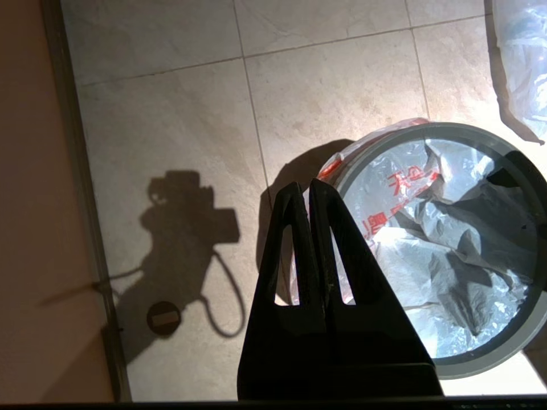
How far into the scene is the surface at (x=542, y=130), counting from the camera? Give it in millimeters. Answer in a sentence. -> From where the picture was taken, the surface at (x=542, y=130) is about 643 millimeters away.
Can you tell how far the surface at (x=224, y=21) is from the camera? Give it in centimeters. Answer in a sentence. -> The surface at (x=224, y=21) sits 68.6 centimeters from the camera.
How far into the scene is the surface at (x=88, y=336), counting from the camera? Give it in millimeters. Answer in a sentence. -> The depth of the surface at (x=88, y=336) is 565 millimeters.
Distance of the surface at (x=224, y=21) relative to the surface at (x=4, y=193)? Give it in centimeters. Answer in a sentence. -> The direct distance between the surface at (x=4, y=193) and the surface at (x=224, y=21) works out to 46.8 centimeters.
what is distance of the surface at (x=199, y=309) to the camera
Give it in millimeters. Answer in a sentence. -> The surface at (x=199, y=309) has a depth from the camera of 672 millimeters.
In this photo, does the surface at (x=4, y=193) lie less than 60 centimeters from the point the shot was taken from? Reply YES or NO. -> YES
